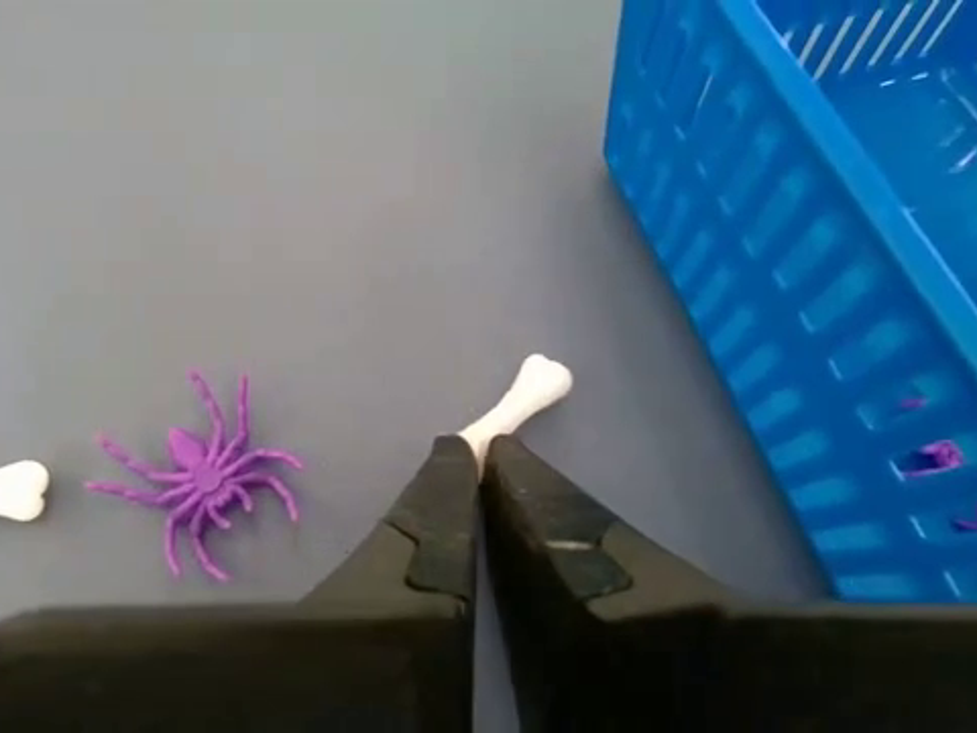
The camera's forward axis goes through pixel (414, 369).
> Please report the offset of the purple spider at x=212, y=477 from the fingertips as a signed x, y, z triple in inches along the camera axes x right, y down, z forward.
(-1.7, 0.0, 0.0)
